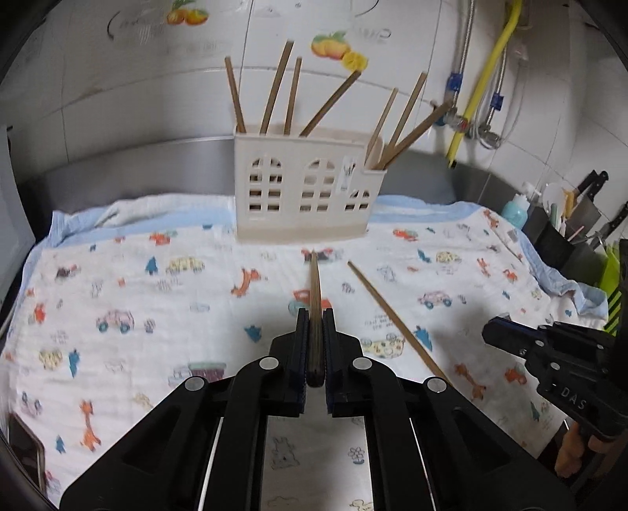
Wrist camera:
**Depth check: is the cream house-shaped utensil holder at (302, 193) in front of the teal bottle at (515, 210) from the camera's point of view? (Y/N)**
Y.

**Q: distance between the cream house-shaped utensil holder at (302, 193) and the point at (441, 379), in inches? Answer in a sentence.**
As the crow flies, the cream house-shaped utensil holder at (302, 193) to the point at (441, 379) is 9.8 in.

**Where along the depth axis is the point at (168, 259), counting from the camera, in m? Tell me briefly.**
The point at (168, 259) is at a depth of 0.261 m.

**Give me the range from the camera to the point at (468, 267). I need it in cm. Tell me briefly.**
The point at (468, 267) is at a depth of 34.2 cm.

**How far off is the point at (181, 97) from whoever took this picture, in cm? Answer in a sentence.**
The camera is separated from the point at (181, 97) by 26.1 cm.

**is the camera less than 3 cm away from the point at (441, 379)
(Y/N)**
N.

